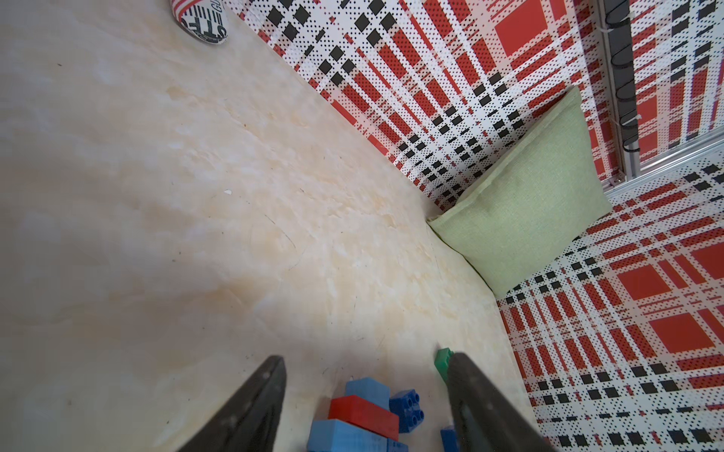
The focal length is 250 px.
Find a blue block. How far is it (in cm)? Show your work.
Location: (335, 435)
Edges: (309, 435), (379, 435)
Size in pixels = 379 - 309 = 70 px
Real size ≈ 6.0 cm
Depth = focal length * real size / size in pixels = 250 * 6.0 / 70 = 21.4 cm
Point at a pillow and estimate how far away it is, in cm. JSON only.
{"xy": [536, 200], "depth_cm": 57.8}
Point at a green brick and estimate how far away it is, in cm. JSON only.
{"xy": [441, 355], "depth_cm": 40.2}
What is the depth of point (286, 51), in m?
0.463
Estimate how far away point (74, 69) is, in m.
0.200
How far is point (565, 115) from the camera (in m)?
0.531
